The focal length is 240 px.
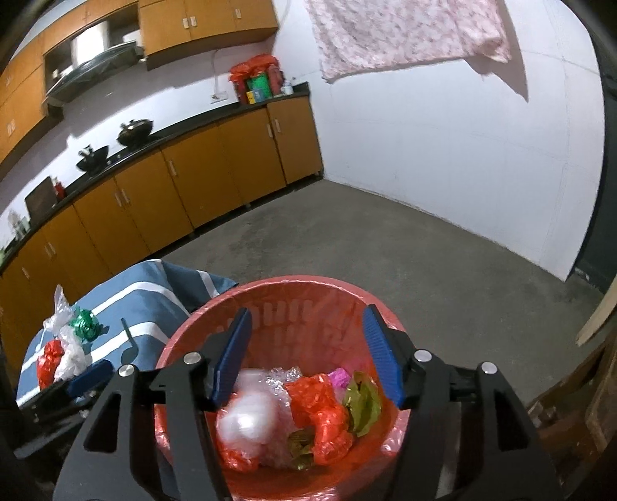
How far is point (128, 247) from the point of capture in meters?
1.308

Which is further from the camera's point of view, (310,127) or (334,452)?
(310,127)

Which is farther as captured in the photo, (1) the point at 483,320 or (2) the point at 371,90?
(2) the point at 371,90

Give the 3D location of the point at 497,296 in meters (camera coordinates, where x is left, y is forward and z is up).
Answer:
(-0.730, 0.693, -0.176)

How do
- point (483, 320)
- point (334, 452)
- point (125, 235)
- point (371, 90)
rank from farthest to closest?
point (125, 235) > point (371, 90) > point (483, 320) > point (334, 452)

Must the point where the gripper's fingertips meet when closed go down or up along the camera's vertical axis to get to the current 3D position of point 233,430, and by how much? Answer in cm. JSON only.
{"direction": "down", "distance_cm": 13.8}

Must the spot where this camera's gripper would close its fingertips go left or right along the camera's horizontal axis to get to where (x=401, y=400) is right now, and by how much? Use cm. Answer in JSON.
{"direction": "right", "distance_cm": 3.0}

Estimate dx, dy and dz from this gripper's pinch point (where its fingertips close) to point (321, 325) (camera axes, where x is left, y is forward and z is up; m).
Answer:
(-0.017, 0.190, -0.067)

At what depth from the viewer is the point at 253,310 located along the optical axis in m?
0.315

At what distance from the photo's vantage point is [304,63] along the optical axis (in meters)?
1.373

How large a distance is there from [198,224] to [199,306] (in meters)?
1.134

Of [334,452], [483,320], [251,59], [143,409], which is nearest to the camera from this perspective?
[143,409]

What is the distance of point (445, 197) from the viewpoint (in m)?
1.080

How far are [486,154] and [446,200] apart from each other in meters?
0.361

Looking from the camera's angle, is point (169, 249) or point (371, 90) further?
point (169, 249)

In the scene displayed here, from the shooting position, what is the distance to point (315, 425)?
0.750ft

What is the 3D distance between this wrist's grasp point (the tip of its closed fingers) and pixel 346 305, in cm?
15.5

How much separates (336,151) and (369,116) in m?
0.471

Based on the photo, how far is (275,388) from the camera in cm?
30.1

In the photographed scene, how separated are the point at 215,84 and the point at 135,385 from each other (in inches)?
88.91

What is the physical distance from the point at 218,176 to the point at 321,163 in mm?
846

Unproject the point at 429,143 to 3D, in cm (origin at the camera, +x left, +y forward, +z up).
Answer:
(-60.5, 100.0, 53.9)

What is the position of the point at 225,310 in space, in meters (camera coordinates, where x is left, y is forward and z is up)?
(0.110, 0.296, -0.079)

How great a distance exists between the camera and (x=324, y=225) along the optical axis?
1365 mm

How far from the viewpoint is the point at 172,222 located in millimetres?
1439

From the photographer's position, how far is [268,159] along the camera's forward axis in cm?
163.3

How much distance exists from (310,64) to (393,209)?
1212 mm
